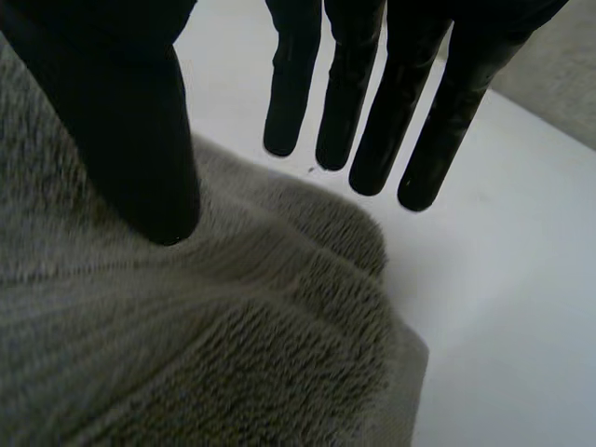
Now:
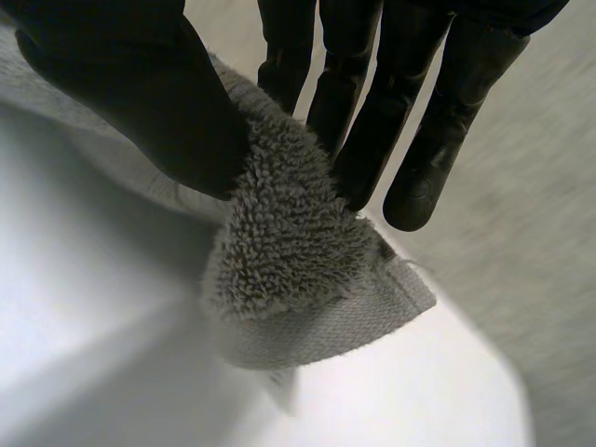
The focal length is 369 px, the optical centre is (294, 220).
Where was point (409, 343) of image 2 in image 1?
out of view
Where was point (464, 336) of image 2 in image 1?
out of view
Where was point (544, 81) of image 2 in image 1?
out of view
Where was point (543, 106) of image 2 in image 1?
out of view
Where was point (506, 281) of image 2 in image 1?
out of view
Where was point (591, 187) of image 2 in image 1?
out of view
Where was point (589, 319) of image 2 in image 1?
out of view
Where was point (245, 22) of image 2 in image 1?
out of view
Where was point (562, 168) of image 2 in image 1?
out of view
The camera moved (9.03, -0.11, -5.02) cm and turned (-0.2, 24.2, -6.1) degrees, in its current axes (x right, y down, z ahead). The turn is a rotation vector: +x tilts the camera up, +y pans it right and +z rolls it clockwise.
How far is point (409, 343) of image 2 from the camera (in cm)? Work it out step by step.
Match in image 1: out of view, so can't triangulate
Estimated depth ≈ 46.4 cm
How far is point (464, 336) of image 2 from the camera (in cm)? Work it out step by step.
Match in image 1: out of view, so can't triangulate
Estimated depth ≈ 56.5 cm
